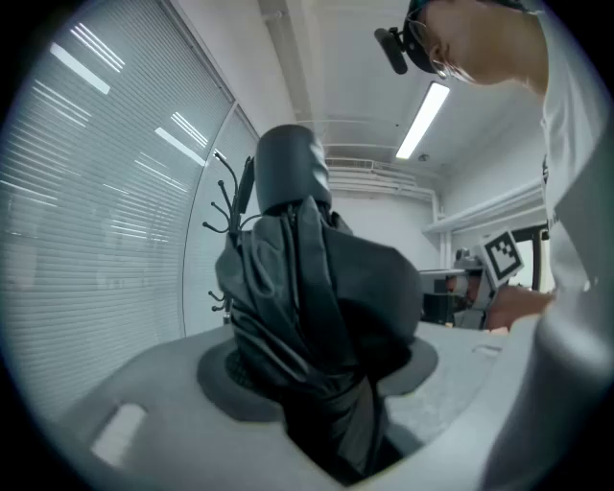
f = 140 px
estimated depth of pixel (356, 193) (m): 3.19
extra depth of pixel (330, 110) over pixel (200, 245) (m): 1.00
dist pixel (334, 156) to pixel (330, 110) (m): 1.02
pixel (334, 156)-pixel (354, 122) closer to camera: pixel (354, 122)
